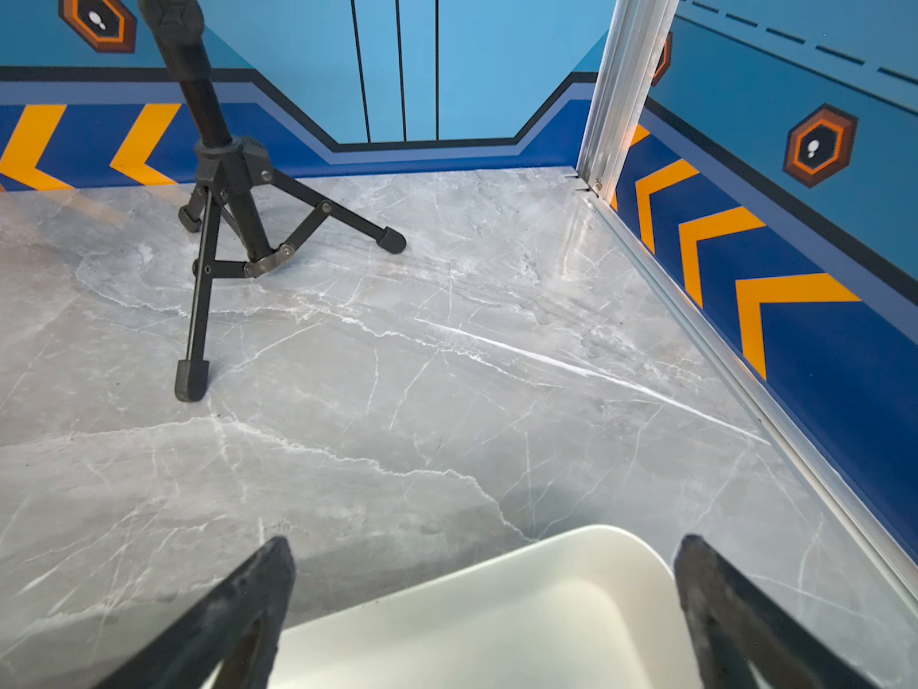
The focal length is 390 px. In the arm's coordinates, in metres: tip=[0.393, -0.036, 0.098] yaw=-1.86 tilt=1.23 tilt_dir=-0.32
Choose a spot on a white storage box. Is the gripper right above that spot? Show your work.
White storage box: pixel (481, 615)
Going straight down, the gripper lands at: (471, 627)
Error right in the picture ≈ 0.004 m
Error up in the picture ≈ 0.004 m
Picture right, in the arm's axes = (cos(yaw), sin(yaw)) = (cos(-1.86), sin(-1.86)) = (-0.285, -0.958)
Picture up, in the arm's axes = (-sin(yaw), cos(yaw)) = (0.958, -0.285)
Move = error right · picture right + error up · picture up = 0.004 · (-0.285, -0.958) + 0.004 · (0.958, -0.285) = (0.003, -0.005) m
Goal = tip + move = (0.393, -0.036) + (0.003, -0.005) = (0.396, -0.041) m
Length of the move = √(0.003² + (-0.005)²) = 0.006 m
Lined up (within 0.02 m)? 0.006 < 0.02, so yes
